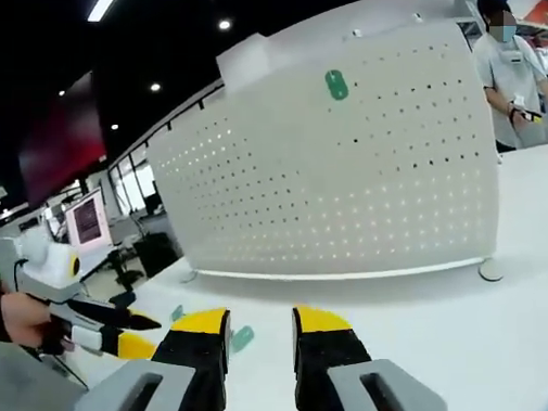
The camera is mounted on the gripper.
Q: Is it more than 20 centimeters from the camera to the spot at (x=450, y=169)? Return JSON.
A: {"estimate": true}
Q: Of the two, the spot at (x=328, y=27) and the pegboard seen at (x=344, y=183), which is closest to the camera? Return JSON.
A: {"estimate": "pegboard seen at (x=344, y=183)"}
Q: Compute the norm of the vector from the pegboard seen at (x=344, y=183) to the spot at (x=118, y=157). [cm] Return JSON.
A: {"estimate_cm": 643.5}
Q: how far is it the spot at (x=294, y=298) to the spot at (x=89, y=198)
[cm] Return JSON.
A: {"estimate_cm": 86.6}
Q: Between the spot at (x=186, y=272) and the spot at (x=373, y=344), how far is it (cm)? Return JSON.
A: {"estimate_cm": 55.3}
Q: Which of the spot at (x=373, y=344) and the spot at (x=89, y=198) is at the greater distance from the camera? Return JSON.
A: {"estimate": "spot at (x=89, y=198)"}
